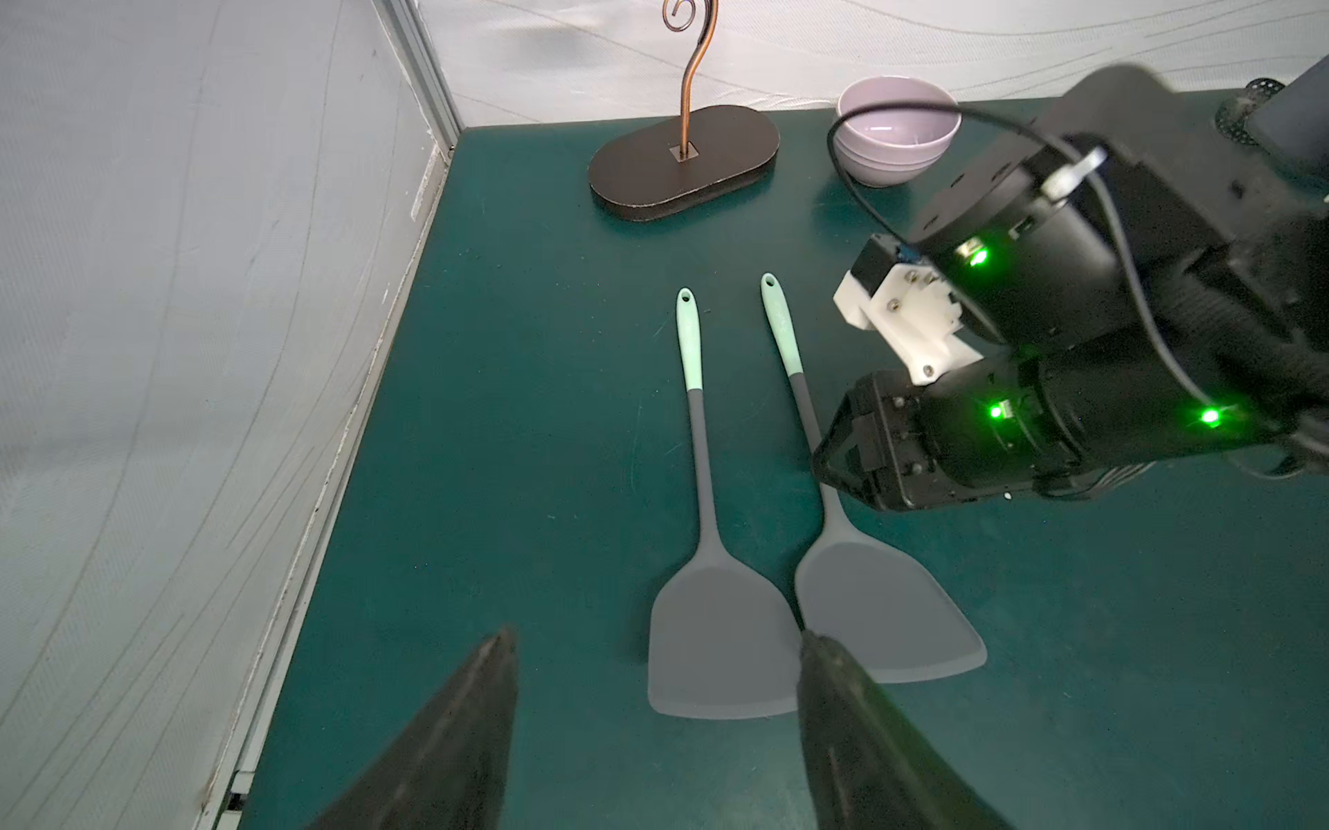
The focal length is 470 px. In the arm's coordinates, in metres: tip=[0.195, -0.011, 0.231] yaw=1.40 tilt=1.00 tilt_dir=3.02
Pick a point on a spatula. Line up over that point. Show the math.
Spatula: at (722, 664)
Spot straight below the gripper: (682, 683)
Offset right in the picture ~ 0.025 m
Offset up in the picture ~ 0.009 m
Picture right, in the arm's axes = (cos(yaw), sin(yaw)) = (cos(1.40), sin(1.40)) = (0.170, 0.985)
Picture up, in the arm's axes = (-sin(yaw), cos(yaw)) = (-0.985, 0.170)
Move = offset right * picture right + offset up * picture up = 0.025 * (0.170, 0.985) + 0.009 * (-0.985, 0.170) = (-0.005, 0.026) m
Goal = tip + move = (0.195, -0.011) + (-0.005, 0.026) = (0.190, 0.015) m
Distance to move = sqrt((-0.005)**2 + 0.026**2) = 0.026 m
Lined up to begin with (within 0.02 m)? 0.026 >= 0.02, so no
